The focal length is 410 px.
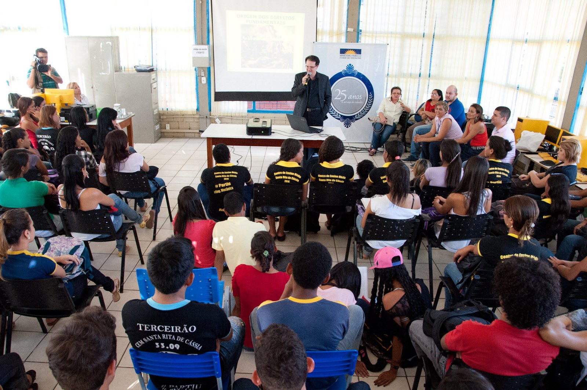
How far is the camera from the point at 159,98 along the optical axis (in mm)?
7699

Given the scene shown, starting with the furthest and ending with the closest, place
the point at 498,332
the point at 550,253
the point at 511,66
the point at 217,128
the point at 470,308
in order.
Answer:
the point at 511,66, the point at 217,128, the point at 550,253, the point at 470,308, the point at 498,332

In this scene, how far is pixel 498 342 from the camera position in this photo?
5.55 feet

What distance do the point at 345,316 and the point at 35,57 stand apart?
6.78 m

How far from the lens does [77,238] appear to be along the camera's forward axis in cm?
314

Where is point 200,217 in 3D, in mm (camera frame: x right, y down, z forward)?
(-681, 163, 2973)

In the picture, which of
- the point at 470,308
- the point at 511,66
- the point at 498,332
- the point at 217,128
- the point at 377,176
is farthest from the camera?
the point at 511,66

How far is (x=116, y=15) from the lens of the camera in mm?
7203

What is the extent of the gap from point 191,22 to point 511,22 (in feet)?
18.0

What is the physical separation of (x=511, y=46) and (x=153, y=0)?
20.2 ft

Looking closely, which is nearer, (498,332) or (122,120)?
(498,332)

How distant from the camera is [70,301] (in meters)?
2.35

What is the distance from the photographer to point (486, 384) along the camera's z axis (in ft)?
4.16

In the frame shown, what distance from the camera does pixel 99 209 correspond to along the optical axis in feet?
10.1

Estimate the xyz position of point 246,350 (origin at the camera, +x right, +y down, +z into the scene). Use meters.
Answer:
(-0.29, 0.97, 2.54)

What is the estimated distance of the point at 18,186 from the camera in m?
3.19

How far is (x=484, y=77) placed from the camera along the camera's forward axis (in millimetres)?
7652

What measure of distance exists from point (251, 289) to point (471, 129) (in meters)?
4.30

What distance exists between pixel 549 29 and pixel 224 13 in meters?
4.91

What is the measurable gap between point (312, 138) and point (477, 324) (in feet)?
11.8

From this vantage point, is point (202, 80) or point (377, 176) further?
point (202, 80)

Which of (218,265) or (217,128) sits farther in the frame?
(217,128)

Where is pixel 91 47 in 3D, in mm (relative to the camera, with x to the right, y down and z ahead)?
(-3525, -2560, 7070)
